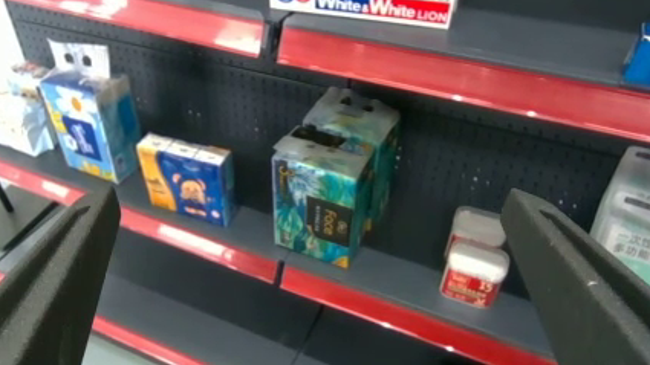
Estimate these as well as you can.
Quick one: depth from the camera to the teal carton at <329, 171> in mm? 692mm
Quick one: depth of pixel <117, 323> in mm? 1064mm
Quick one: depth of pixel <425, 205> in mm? 918mm
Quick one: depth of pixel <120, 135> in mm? 878mm
